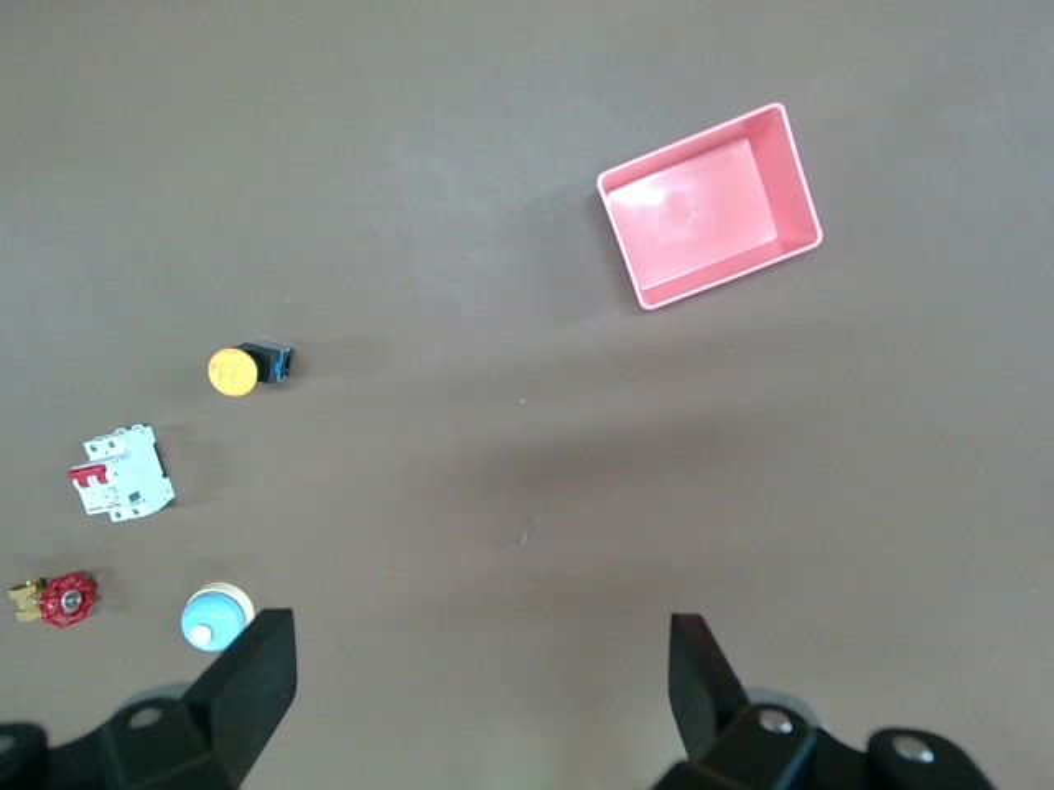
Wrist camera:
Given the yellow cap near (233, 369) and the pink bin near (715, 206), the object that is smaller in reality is the yellow cap.
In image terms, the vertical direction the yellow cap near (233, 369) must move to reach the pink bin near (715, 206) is up.
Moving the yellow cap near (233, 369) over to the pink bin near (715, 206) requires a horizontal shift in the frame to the right.
